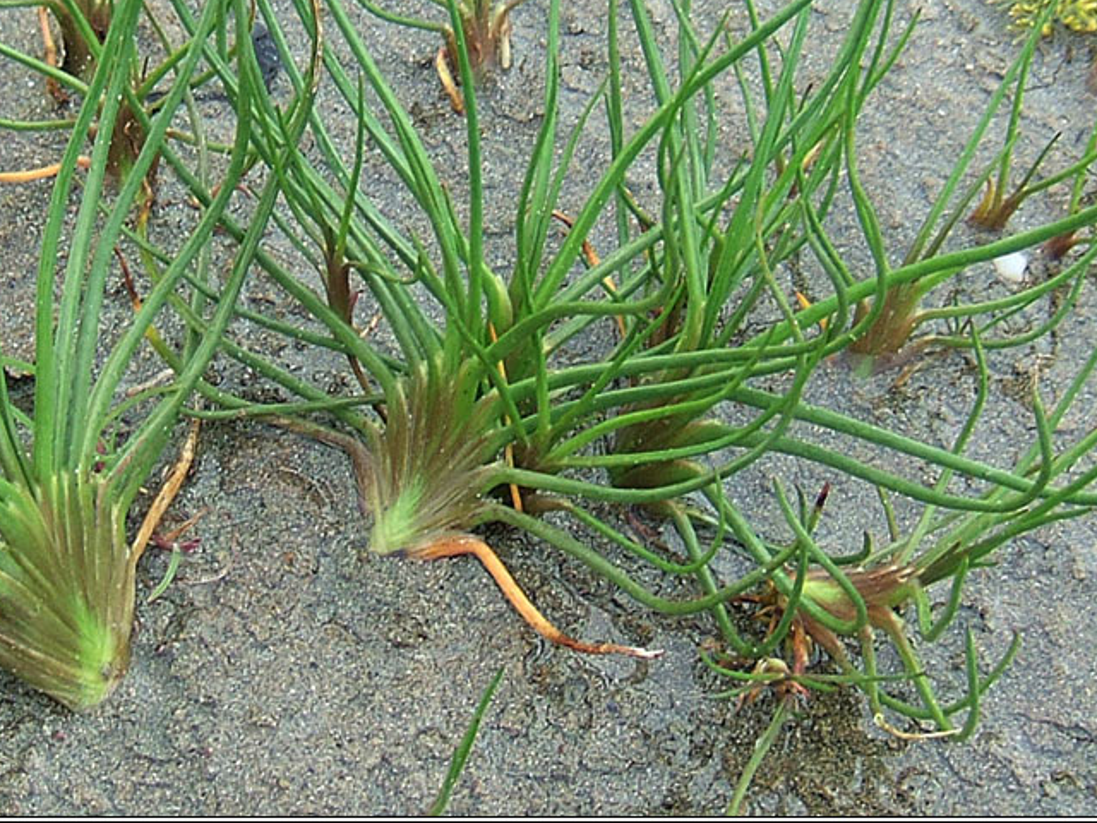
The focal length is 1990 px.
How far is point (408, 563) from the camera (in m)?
0.39
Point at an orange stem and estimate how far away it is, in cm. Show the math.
Position in the image: (516, 595)
Edges: (434, 540), (653, 657)
Apparent span = √((653 - 434)² + (657 - 540)²) = 248 px
True span ≈ 4.8 cm
Depth = focal length × true span / apparent span = 1990 × 4.8 / 248 = 38.5 cm
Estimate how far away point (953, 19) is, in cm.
49.3
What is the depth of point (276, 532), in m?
0.39
